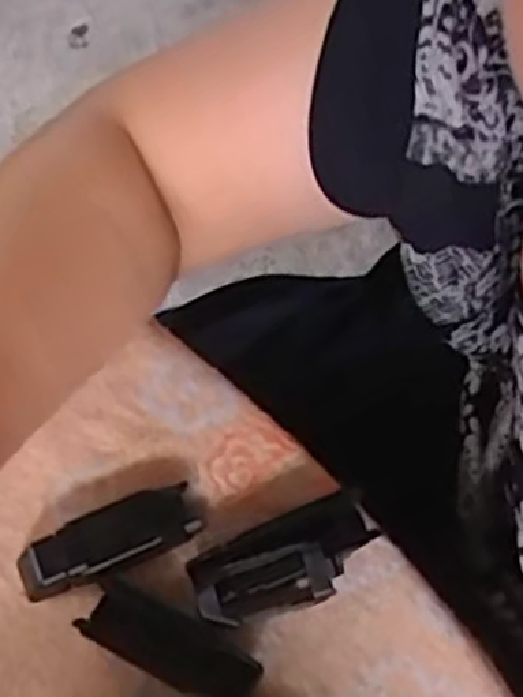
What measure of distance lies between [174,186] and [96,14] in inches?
51.04

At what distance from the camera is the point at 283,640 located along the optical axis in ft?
1.02

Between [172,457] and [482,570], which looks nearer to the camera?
[172,457]

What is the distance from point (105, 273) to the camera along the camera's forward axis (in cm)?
33.2

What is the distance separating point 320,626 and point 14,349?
0.14 m

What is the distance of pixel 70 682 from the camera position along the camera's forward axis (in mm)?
311

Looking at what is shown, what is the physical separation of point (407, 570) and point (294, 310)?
9.70 inches

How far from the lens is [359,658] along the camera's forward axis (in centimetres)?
30.6

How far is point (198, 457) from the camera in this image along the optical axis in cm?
34.7

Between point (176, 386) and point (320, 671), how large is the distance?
125 mm

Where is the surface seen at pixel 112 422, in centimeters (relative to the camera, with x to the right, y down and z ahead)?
(-5.9, 2.9, 35.7)

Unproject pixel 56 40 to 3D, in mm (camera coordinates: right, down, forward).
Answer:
(-329, -494, 1497)

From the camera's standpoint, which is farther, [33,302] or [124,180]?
[124,180]

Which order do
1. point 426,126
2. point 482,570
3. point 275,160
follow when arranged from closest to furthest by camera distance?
point 426,126 < point 275,160 < point 482,570

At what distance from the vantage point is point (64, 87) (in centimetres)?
148.7

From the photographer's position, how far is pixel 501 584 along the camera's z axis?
440 millimetres

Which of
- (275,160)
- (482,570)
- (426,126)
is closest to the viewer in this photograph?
(426,126)

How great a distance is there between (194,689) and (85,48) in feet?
4.54

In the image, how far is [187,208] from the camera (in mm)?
346

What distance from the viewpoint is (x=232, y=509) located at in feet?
1.10

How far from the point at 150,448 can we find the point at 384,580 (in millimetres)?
103

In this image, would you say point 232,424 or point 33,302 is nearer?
point 33,302

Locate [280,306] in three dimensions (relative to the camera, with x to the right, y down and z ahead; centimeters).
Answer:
(1.2, -2.5, 54.3)
